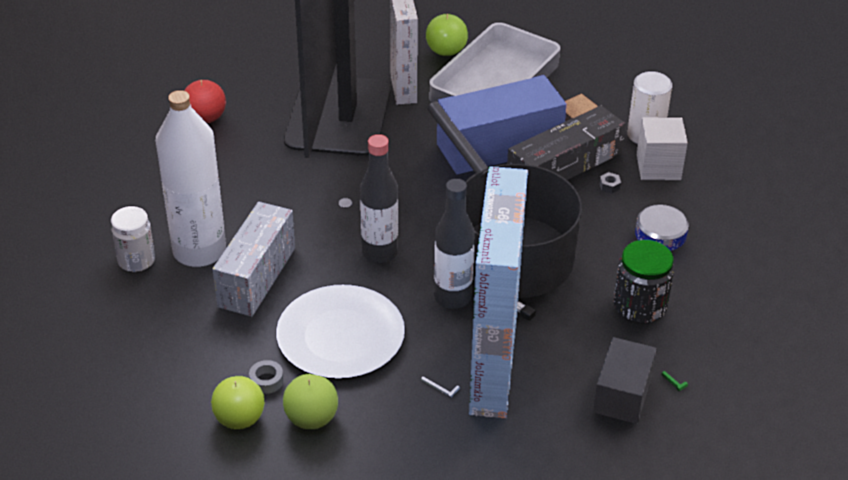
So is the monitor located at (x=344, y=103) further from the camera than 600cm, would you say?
No
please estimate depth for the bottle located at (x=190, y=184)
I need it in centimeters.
Close to 218cm.
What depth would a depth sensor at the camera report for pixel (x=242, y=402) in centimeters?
200cm.
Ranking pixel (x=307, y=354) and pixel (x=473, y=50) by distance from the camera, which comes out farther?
The more distant is pixel (x=473, y=50).
